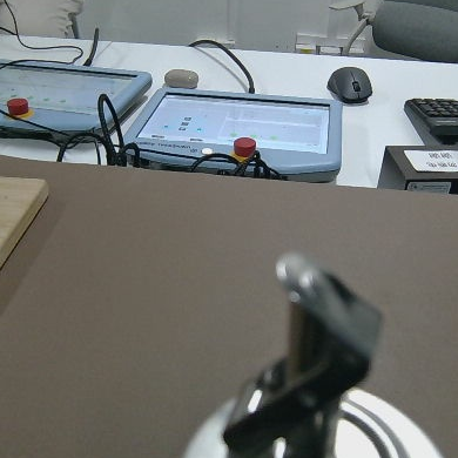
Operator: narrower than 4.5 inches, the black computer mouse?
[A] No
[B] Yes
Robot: B
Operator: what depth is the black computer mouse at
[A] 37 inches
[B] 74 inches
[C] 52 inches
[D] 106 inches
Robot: A
